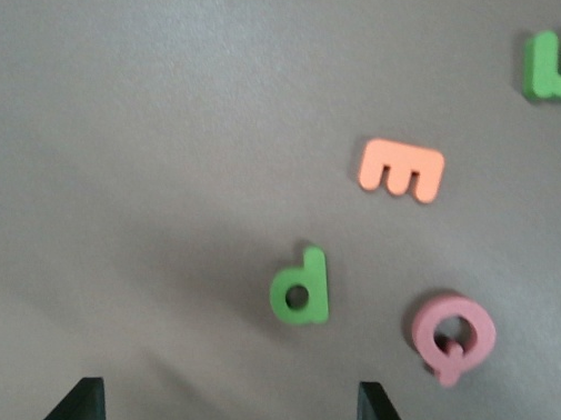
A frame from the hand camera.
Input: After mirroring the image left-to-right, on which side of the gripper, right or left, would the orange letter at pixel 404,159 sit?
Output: Left
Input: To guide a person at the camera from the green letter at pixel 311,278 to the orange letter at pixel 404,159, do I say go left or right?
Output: Right
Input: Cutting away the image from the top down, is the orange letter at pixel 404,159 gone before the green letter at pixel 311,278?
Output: Yes
